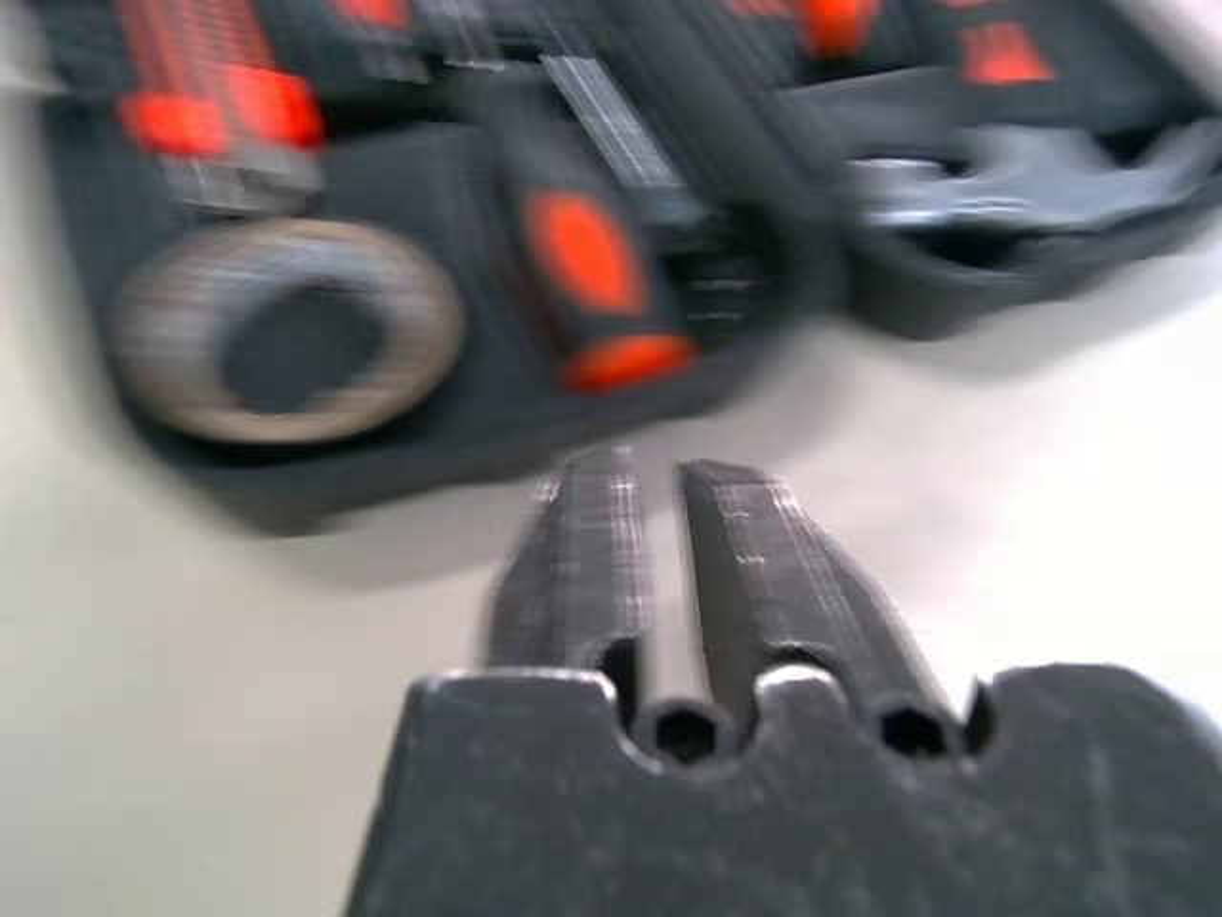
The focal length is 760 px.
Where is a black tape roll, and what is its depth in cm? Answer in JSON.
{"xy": [201, 295], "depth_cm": 13.6}
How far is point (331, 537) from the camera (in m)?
0.134
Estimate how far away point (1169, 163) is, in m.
0.180
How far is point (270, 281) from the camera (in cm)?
14.0
